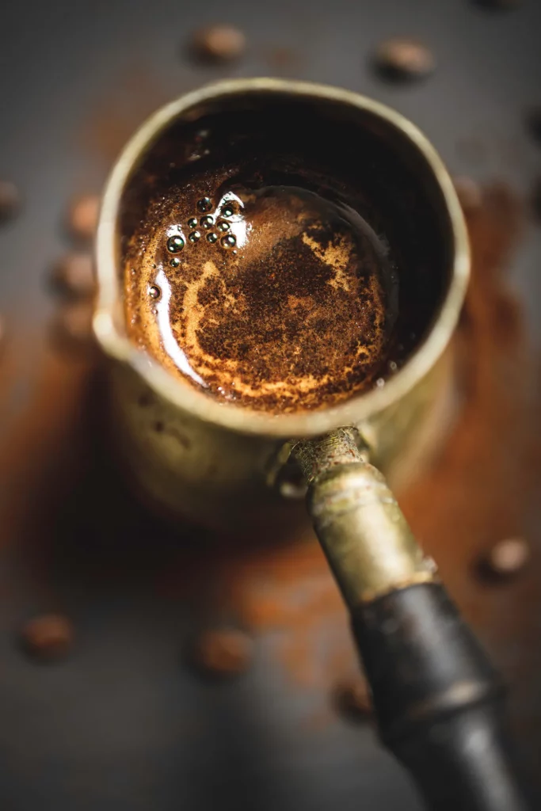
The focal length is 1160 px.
Operator: What's the straight distance from the scattered coffee bean at (222, 652) over to the pot rim at (233, 412)? A rough figure will do. Reply in plain English.
Robot: Between the scattered coffee bean at (222, 652) and the pot rim at (233, 412), the distance is 7 centimeters.
Operator: Could you estimate how much farther the scattered coffee bean at (222, 652) is from the camera than the pot rim at (233, 412)? A rough figure will do. Reply in plain English.
Robot: The depth of the scattered coffee bean at (222, 652) exceeds that of the pot rim at (233, 412) by 6 centimeters.
Operator: Which has more distance from the camera: the surface at (340, 251) or the roasted coffee bean at (404, 59)? Reply in plain English.
Robot: Between the roasted coffee bean at (404, 59) and the surface at (340, 251), the one lying at greater depth is the roasted coffee bean at (404, 59).
Operator: Please tell me whether the surface at (249, 107) or the surface at (19, 256) is farther from the camera. Reply in plain English.
Robot: Of the surface at (249, 107) and the surface at (19, 256), the one with the larger depth is the surface at (19, 256).
Operator: Under 40 centimeters from the camera, the surface at (506, 492)? (Y/N)
Robot: Y
